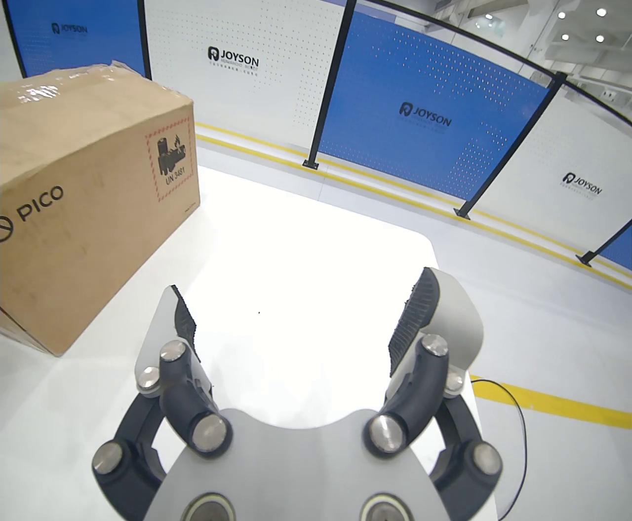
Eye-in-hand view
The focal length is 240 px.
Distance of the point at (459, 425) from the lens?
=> The point at (459, 425) appears at a camera distance of 7.4cm.
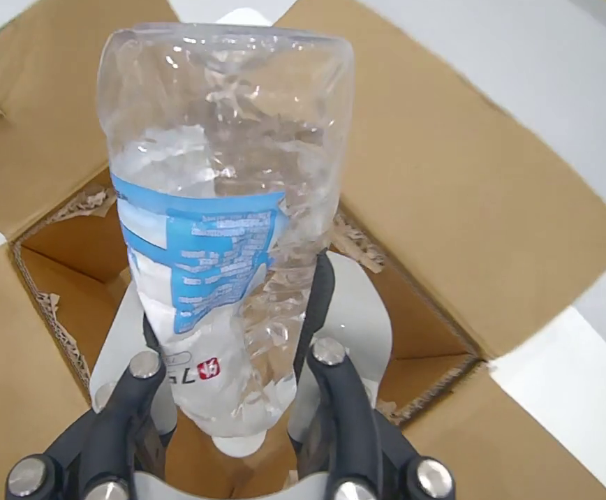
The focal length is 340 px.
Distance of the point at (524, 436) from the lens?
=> The point at (524, 436) appears at a camera distance of 21.4cm.
